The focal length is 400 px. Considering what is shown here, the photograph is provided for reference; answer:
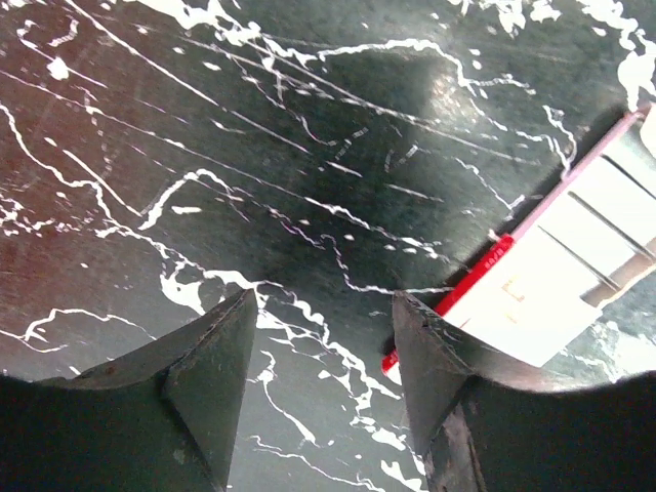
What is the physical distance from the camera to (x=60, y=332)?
7.09 inches

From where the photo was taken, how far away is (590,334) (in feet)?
0.483

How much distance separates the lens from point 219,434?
10.4 cm

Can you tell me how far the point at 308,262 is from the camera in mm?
153

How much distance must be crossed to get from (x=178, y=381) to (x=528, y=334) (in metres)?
0.116

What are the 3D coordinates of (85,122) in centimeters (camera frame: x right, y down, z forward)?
(-9.0, -4.7, 14.5)

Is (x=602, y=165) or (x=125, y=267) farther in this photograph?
(x=125, y=267)

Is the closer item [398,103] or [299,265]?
[398,103]

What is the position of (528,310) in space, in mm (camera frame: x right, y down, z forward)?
(68, 21, 136)

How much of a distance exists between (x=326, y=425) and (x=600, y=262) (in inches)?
4.98

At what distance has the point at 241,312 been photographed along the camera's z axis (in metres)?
0.125

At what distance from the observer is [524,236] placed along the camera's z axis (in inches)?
5.15

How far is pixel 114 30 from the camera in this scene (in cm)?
13.3

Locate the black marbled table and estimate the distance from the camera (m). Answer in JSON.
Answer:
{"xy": [256, 154], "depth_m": 0.141}

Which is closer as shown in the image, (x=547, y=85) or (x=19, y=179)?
(x=547, y=85)

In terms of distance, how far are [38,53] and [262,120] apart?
0.083 m

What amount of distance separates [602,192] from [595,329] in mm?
54

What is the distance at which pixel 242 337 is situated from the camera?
128 millimetres

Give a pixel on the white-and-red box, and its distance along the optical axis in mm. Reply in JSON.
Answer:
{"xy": [543, 277], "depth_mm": 133}
